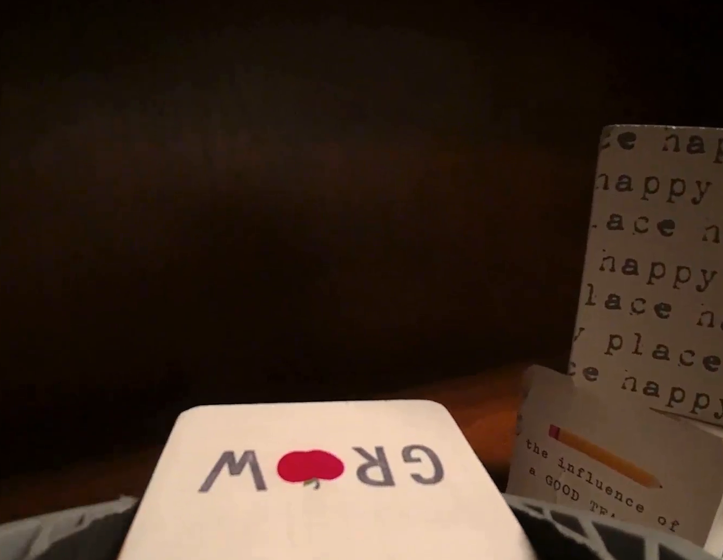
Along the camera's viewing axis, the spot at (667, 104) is 51.8 cm out.
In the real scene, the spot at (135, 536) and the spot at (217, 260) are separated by 24.6 cm, point to point.
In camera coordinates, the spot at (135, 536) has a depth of 8.1 cm.
